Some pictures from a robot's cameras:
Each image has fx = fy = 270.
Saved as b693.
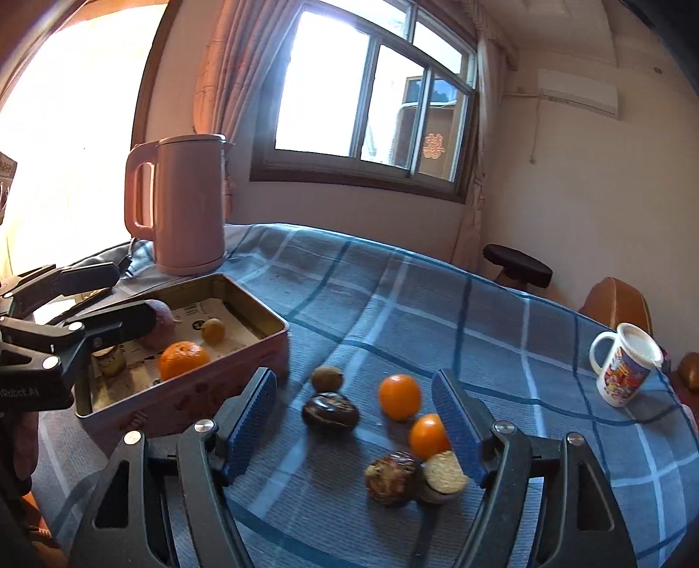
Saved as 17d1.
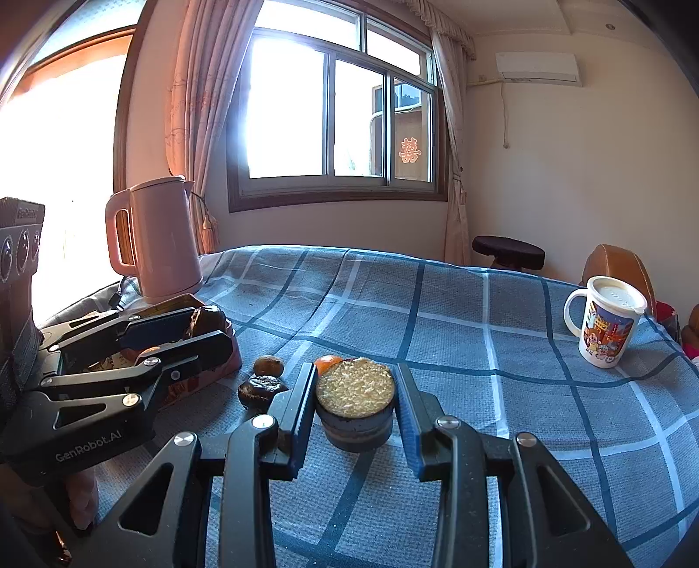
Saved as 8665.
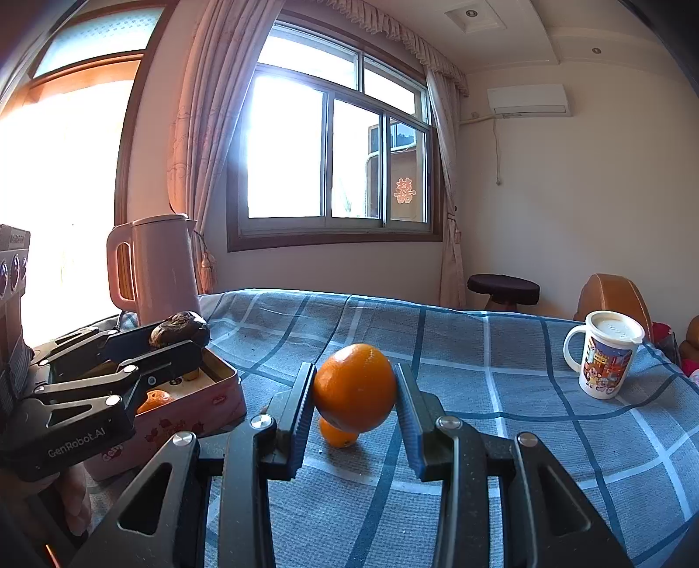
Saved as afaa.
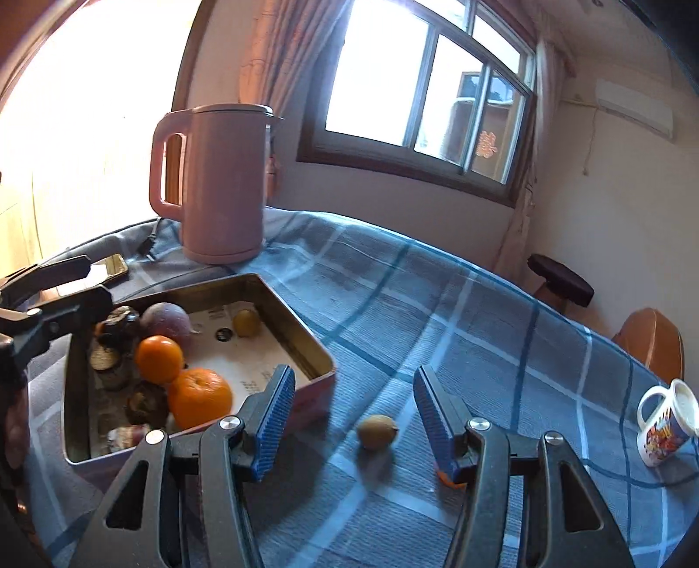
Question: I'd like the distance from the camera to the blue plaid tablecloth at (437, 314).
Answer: 315 millimetres

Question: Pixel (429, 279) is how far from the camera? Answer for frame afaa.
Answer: 346 millimetres

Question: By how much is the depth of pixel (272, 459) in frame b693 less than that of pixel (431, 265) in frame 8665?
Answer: 2095 millimetres

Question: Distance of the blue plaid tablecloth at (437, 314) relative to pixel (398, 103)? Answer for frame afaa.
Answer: 1322 millimetres

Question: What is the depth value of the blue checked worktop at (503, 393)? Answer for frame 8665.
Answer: 276 millimetres

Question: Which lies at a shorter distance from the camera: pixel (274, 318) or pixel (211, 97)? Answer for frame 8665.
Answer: pixel (274, 318)

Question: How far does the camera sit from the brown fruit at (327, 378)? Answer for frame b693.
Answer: 219 millimetres

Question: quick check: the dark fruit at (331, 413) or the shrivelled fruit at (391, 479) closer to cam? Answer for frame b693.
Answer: the shrivelled fruit

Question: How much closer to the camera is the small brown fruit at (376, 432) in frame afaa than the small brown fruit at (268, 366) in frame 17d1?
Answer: 73 millimetres

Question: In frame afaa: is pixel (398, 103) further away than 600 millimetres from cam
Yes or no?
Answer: yes

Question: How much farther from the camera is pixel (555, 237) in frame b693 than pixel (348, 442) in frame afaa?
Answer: 1579 millimetres

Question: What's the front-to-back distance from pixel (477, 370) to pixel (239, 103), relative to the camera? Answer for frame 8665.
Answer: 546 millimetres

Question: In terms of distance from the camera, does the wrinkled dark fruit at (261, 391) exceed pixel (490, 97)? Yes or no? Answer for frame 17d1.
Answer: no

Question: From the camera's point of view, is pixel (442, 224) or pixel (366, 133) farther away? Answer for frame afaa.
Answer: pixel (442, 224)

